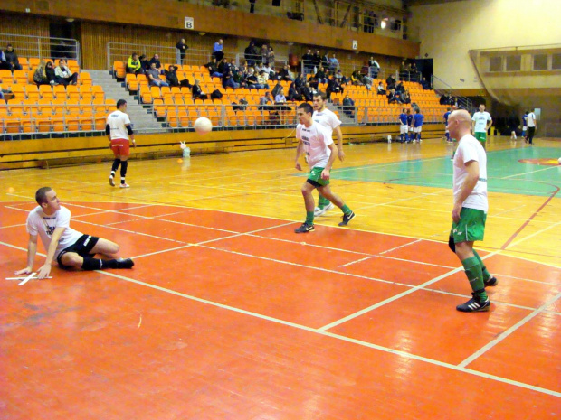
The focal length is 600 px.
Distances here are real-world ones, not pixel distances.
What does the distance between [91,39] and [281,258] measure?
21.5 m

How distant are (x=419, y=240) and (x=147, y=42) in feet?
75.1

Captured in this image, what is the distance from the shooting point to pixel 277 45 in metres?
35.1

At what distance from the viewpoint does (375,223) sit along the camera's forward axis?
9539 millimetres

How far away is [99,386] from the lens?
3.90m

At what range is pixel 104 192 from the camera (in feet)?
42.2

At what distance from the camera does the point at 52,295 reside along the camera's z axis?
19.2ft

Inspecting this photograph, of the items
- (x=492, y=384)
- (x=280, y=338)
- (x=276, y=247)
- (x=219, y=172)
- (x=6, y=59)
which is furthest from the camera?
(x=6, y=59)

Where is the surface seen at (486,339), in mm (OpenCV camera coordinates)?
(1638, 1030, 4758)

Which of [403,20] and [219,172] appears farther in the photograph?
[403,20]

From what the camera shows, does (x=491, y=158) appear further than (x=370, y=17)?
No

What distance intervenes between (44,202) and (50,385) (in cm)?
276

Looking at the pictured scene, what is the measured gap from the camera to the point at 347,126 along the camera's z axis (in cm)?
3116

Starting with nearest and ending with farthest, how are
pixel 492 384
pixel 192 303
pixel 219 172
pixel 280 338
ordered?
pixel 492 384 → pixel 280 338 → pixel 192 303 → pixel 219 172

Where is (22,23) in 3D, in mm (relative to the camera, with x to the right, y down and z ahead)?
(-10223, -7376, 23656)

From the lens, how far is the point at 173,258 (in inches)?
288

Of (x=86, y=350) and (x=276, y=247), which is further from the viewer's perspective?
(x=276, y=247)

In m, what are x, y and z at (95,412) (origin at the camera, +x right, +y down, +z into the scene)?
(-1.10, 1.21, 3.56)

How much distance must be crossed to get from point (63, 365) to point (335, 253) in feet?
13.4

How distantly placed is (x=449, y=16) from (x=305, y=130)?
1492 inches

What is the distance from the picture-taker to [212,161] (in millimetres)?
20531

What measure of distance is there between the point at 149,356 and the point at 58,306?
157 centimetres

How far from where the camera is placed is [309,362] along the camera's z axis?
14.1 feet
